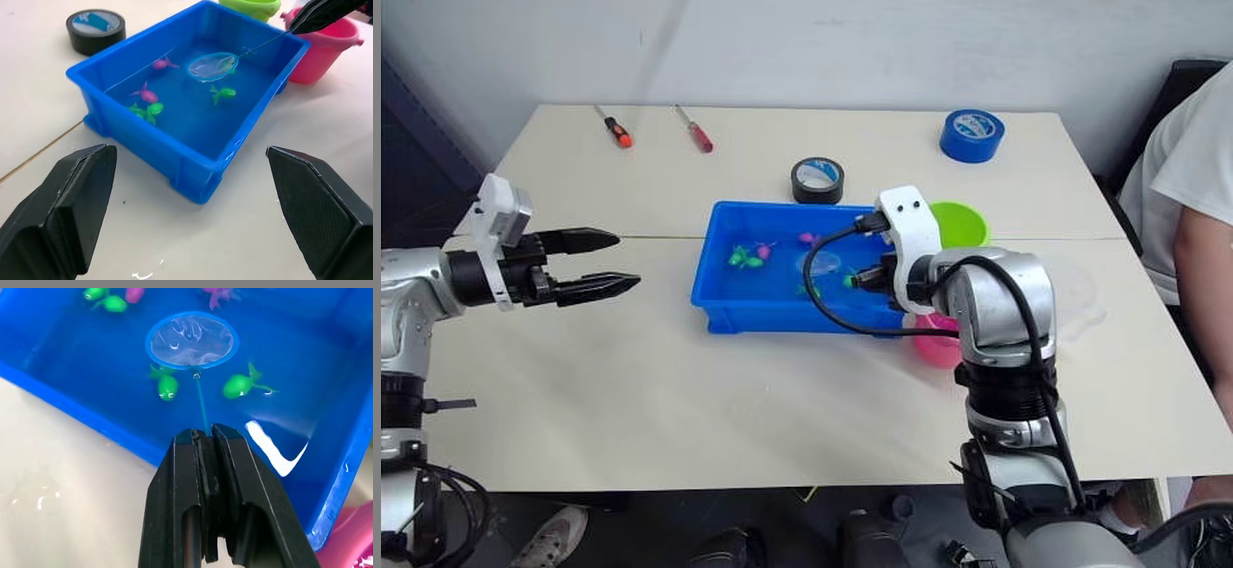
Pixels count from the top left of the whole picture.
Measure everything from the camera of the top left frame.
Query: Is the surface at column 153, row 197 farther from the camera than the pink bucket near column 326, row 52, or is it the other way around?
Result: The pink bucket near column 326, row 52
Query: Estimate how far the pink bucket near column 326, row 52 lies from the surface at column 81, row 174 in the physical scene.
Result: 387 millimeters
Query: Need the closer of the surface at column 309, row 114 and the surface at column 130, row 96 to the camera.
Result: The surface at column 130, row 96
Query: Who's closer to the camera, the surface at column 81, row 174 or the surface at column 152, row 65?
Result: The surface at column 81, row 174
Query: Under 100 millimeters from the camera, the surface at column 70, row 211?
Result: Yes
